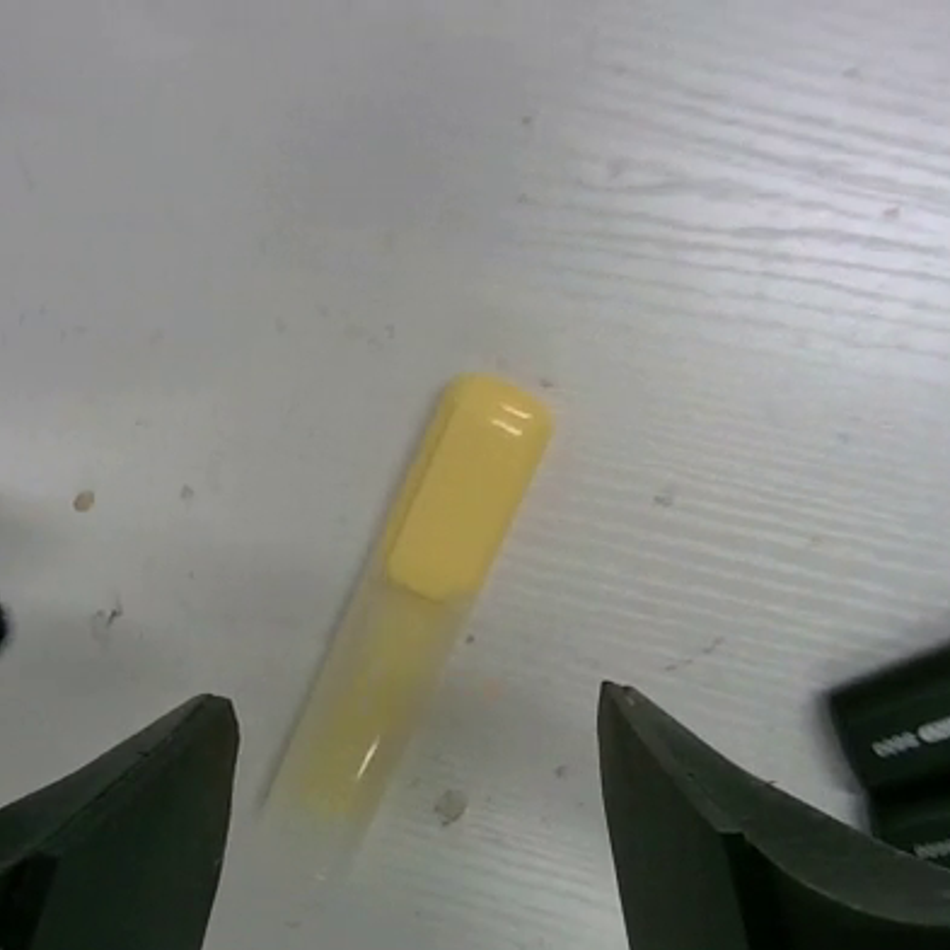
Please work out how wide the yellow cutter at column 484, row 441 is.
Approximately 2.4 cm
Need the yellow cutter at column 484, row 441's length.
Approximately 11.7 cm
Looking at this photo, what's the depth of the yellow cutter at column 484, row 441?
Approximately 18.9 cm
